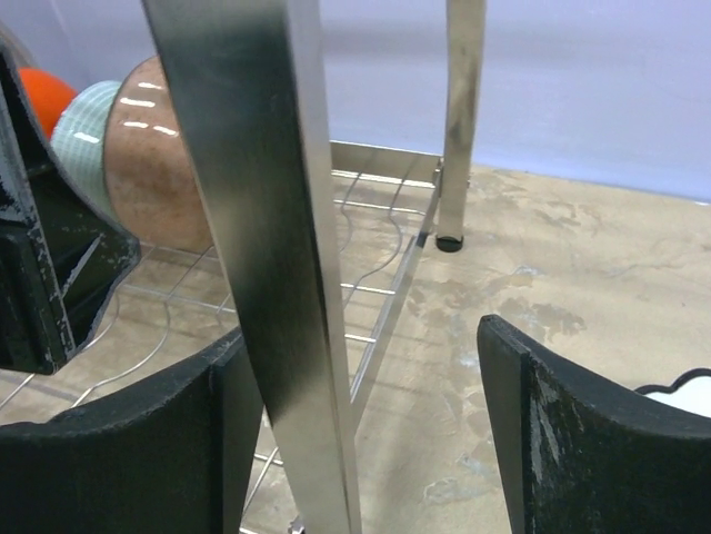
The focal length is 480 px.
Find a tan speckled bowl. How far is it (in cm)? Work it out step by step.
Pixel: (150, 172)
Opposite edges: (121, 85), (170, 247)
Size in pixels = √((170 − 121)² + (247 − 85)²) = 169 px
True size ≈ 9.8 cm
Depth = focal length × true size ÷ size in pixels = 480 × 9.8 ÷ 169 = 27.8 cm
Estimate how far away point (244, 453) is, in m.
0.118
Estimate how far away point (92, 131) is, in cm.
31.7
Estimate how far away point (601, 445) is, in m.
0.068
